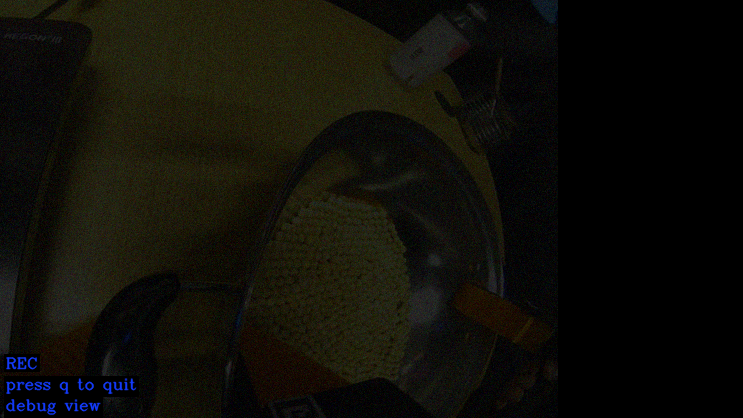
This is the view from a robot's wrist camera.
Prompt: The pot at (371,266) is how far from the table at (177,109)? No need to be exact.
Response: 19 centimetres

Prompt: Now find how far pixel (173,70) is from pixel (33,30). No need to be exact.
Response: 11 centimetres

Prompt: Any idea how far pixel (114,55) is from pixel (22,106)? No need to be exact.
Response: 11 centimetres

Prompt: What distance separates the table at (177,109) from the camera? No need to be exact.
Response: 19 centimetres

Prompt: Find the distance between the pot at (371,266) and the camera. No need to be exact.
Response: 23 centimetres

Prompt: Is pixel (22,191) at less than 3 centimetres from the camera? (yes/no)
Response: no

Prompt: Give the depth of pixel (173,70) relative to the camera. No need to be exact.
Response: 19 centimetres

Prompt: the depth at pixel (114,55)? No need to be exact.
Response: 17 centimetres

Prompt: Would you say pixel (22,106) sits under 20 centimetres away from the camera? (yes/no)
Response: yes

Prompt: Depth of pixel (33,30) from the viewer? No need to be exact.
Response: 10 centimetres

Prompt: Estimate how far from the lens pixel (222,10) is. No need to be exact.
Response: 25 centimetres

